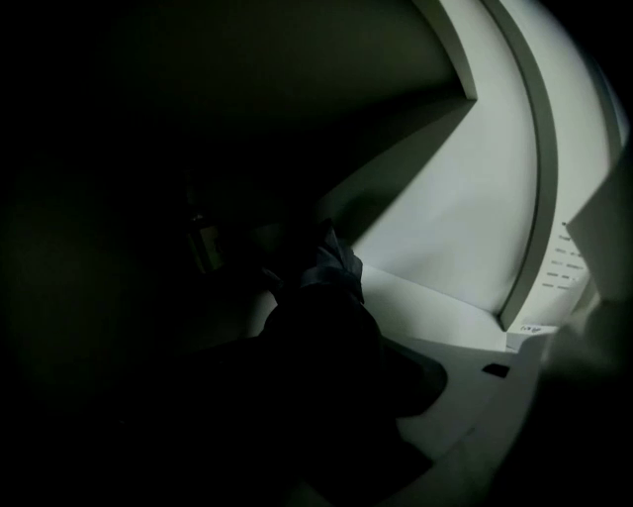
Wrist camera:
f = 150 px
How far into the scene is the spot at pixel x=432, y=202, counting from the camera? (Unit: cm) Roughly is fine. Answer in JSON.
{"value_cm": 12}
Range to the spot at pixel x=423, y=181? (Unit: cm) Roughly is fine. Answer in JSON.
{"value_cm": 12}
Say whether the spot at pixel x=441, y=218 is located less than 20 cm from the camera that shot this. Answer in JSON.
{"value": true}
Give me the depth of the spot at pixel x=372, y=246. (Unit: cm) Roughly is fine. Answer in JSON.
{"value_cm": 21}
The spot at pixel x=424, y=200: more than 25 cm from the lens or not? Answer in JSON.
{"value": false}
